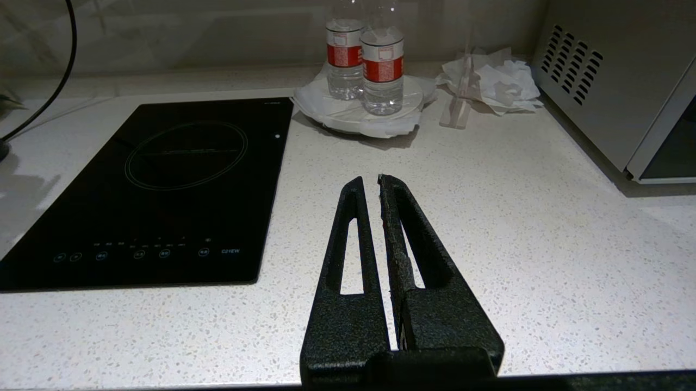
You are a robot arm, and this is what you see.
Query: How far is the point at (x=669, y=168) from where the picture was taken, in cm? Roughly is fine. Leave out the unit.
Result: 44
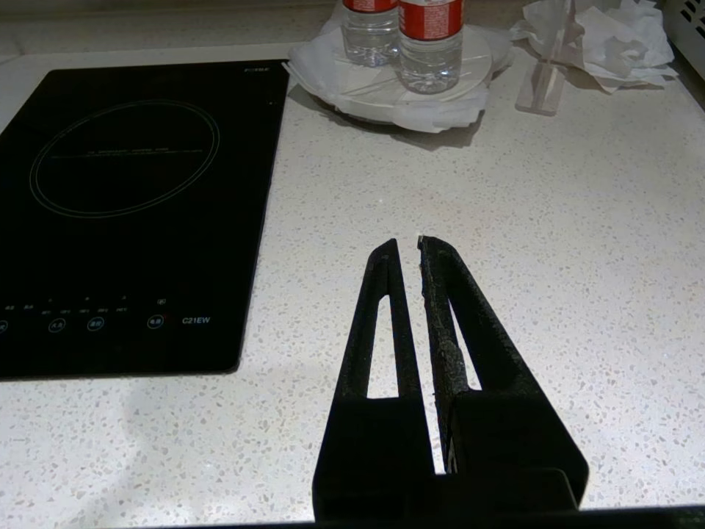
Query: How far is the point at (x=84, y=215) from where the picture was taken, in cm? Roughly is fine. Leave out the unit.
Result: 46
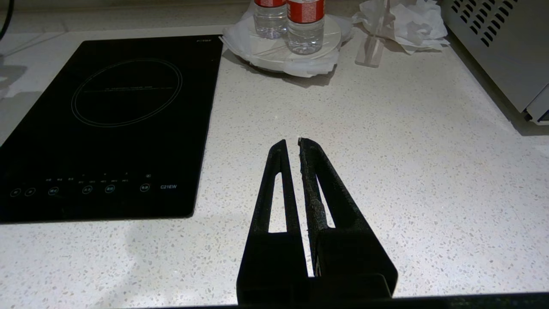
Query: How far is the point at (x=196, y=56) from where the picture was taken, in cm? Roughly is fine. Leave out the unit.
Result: 55
